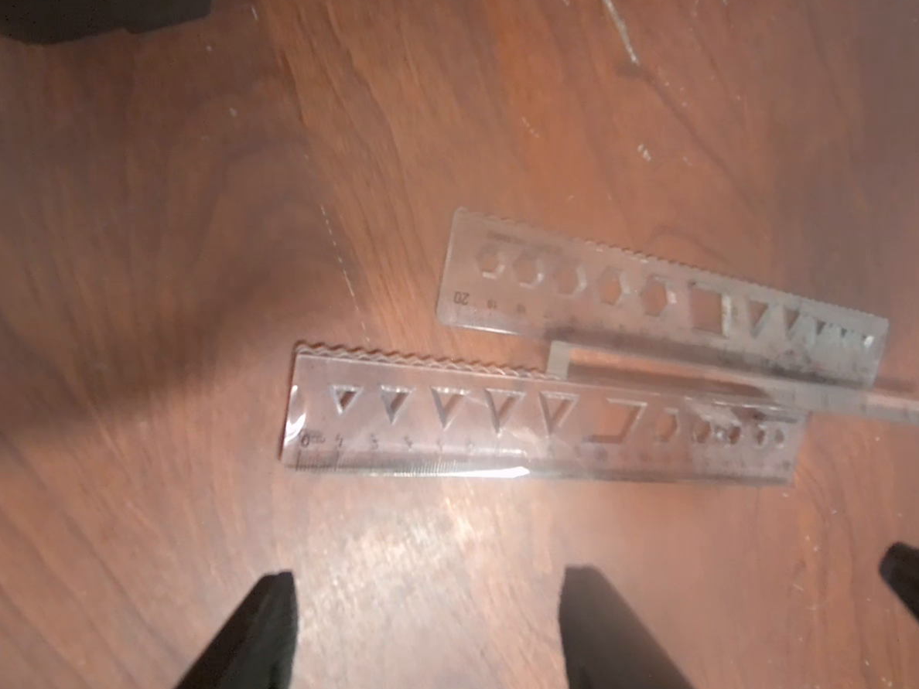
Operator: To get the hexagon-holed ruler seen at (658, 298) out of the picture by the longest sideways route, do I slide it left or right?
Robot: left
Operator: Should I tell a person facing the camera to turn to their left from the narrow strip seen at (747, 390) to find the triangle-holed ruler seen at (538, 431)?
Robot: no
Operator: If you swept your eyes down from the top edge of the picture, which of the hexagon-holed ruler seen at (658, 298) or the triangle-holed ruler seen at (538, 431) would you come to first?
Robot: the hexagon-holed ruler
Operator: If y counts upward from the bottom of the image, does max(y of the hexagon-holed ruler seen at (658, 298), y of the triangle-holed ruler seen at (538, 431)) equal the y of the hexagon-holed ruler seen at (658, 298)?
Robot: yes
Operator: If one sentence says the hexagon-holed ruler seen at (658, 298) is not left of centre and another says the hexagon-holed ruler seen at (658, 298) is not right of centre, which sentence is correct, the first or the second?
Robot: the first
